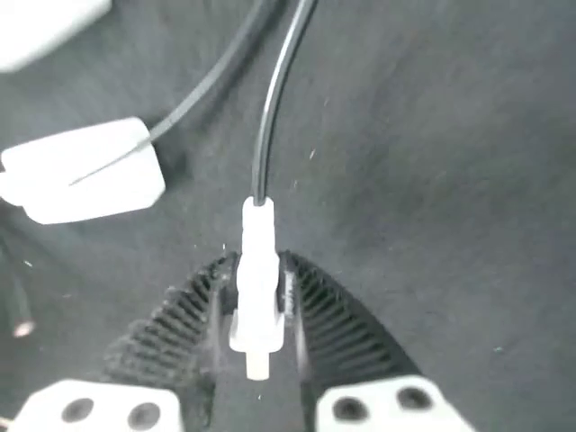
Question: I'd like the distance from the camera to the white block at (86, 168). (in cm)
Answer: Close to 15 cm.

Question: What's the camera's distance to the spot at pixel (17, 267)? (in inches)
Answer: 7 in or so.

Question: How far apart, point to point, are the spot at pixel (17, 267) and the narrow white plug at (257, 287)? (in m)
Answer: Looks like 0.13 m.

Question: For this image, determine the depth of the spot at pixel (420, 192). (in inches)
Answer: It's roughly 7 in from the lens.

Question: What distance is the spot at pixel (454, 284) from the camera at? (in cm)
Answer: Around 18 cm.

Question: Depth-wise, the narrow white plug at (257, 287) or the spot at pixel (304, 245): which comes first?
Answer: The nearer one is the narrow white plug at (257, 287).

